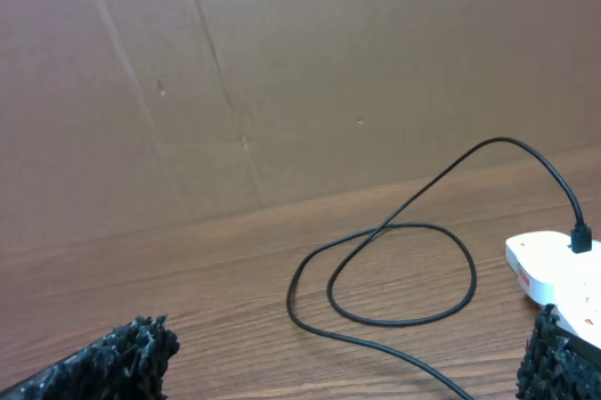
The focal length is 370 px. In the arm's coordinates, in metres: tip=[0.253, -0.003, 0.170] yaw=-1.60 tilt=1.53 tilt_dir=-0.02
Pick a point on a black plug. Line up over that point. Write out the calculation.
Black plug: at (582, 241)
Where the gripper would land: below the picture
Offset right in the picture ≈ 0.160 m
Offset up in the picture ≈ 0.176 m
Picture right, in the arm's axes = (cos(yaw), sin(yaw)) = (cos(-1.60), sin(-1.60)) = (-0.029, -1.000)
Picture up, in the arm's axes = (-sin(yaw), cos(yaw)) = (1.000, -0.029)
Move = offset right × picture right + offset up × picture up = 0.160 × (-0.029, -1.000) + 0.176 × (1.000, -0.029) = (0.171, -0.165) m
New position = tip + move = (0.253, -0.003) + (0.171, -0.165) = (0.424, -0.168) m
Length of the move = √(0.171² + (-0.165)²) = 0.238 m
Lined up already (within 0.02 m)? 0.238 ≥ 0.02, so no
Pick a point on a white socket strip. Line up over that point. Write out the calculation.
White socket strip: at (593, 295)
Where the gripper would land: below the picture
Offset right in the picture ≈ 0.163 m
Offset up in the picture ≈ 0.159 m
Picture right, in the arm's axes = (cos(yaw), sin(yaw)) = (cos(-1.60), sin(-1.60)) = (-0.029, -1.000)
Picture up, in the arm's axes = (-sin(yaw), cos(yaw)) = (1.000, -0.029)
Move = offset right × picture right + offset up × picture up = 0.163 × (-0.029, -1.000) + 0.159 × (1.000, -0.029) = (0.154, -0.168) m
New position = tip + move = (0.253, -0.003) + (0.154, -0.168) = (0.407, -0.171) m
Length of the move = √(0.154² + (-0.168)²) = 0.228 m
Lined up already (within 0.02 m)? 0.228 ≥ 0.02, so no
